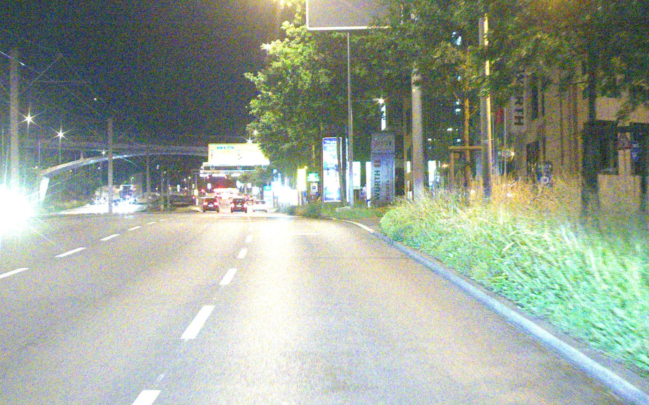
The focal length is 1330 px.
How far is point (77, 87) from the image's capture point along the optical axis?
2268 inches

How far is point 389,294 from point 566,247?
336 centimetres

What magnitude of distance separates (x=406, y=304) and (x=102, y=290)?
13.7 ft

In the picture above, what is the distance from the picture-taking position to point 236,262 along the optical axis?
75.3ft

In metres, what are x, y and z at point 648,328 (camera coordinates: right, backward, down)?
(2.44, -10.02, 0.94)

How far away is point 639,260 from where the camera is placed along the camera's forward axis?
1138 cm

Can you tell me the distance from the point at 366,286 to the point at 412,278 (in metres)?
1.81

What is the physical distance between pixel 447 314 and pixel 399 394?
5.62 m

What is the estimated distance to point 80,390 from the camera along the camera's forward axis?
929cm

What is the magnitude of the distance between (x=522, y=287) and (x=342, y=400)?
608 cm

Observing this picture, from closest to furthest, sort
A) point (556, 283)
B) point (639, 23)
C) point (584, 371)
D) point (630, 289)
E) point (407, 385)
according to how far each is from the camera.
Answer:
point (407, 385)
point (584, 371)
point (630, 289)
point (556, 283)
point (639, 23)

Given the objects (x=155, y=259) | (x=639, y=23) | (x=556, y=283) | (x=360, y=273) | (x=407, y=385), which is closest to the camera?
(x=407, y=385)

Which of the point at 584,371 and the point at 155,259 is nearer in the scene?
the point at 584,371

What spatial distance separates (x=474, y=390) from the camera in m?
9.46

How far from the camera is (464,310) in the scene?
15.1 meters

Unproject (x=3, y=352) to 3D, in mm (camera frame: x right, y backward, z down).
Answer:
(-2710, -11242, 1260)

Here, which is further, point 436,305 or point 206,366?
point 436,305

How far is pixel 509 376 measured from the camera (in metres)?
10.0

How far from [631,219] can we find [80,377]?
19.1ft

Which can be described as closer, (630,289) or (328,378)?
(328,378)

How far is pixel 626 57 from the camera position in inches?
643

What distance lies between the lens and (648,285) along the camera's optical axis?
1092 cm

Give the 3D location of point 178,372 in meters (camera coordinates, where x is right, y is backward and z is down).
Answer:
(-1.12, -10.14, 1.29)
